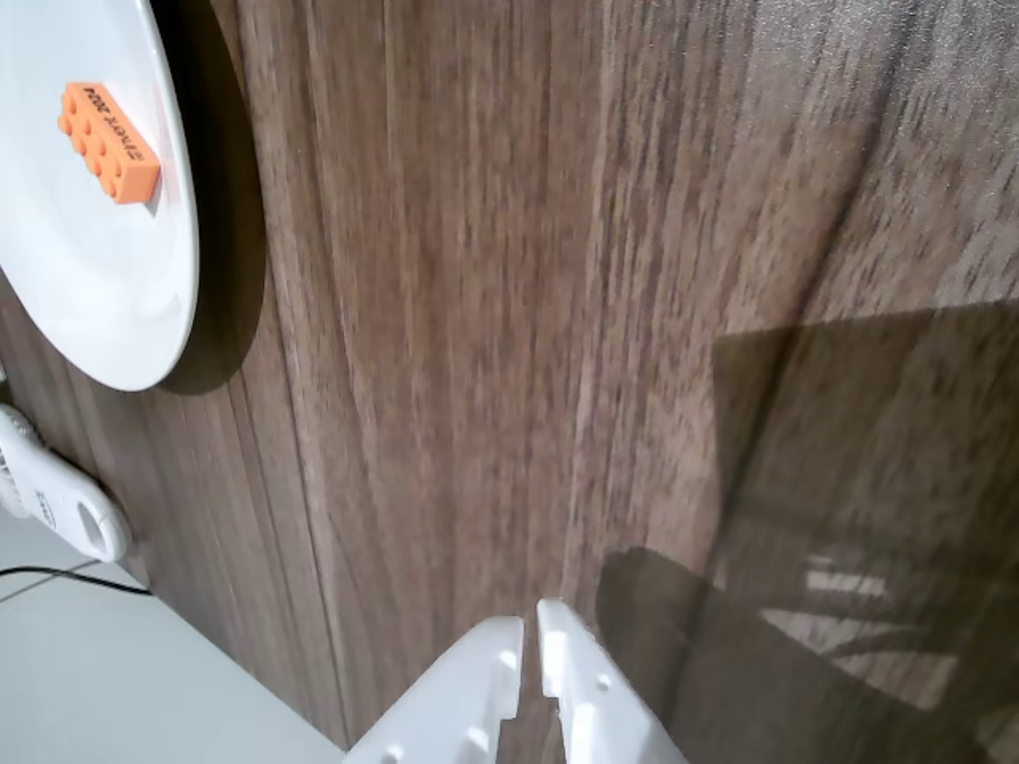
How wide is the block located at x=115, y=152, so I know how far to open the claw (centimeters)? 1.9
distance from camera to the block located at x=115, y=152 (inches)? 6.7
